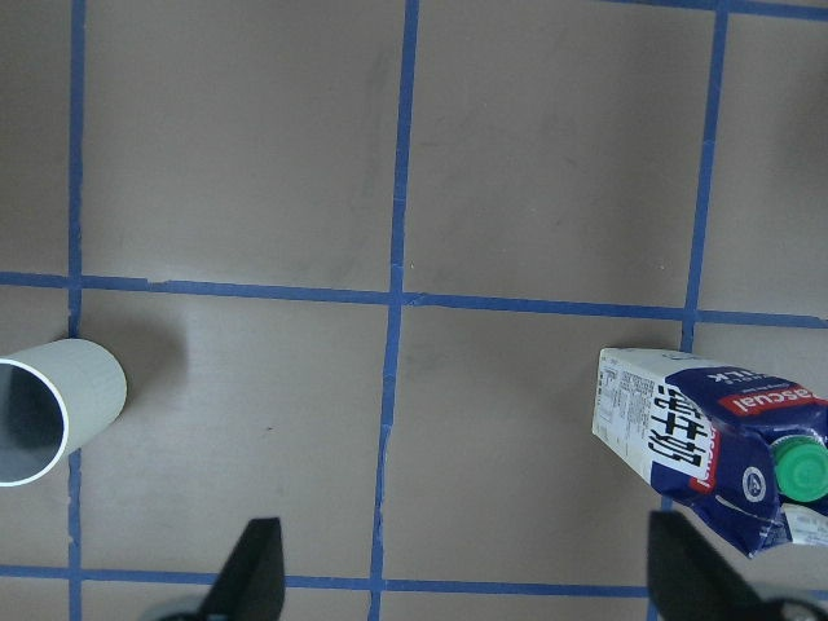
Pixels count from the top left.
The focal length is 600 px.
For the fingers to line up with the cup at (61, 387), the hand should shift 23.8 centimetres to the left.
Counting only the direction the gripper points, the cup at (61, 387) is ahead of the jaw tips by 22.0 centimetres.
